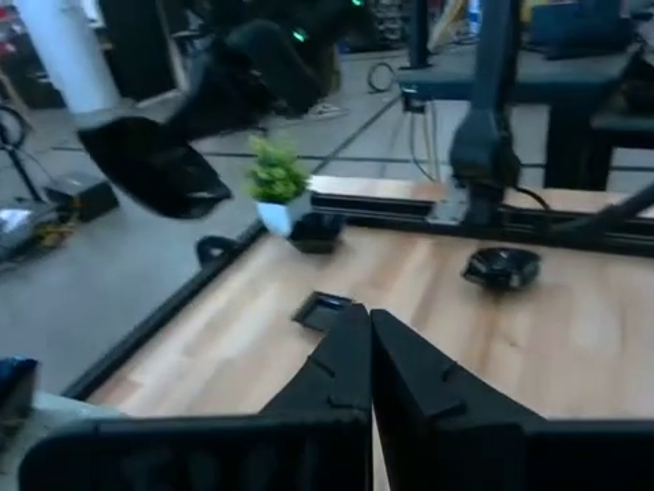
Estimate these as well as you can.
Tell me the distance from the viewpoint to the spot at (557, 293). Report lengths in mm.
533
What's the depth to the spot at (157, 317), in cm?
61
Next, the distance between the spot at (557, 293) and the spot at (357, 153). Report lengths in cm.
301
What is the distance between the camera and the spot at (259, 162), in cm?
70
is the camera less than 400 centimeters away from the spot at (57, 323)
Yes.
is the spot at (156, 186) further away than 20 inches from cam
No.
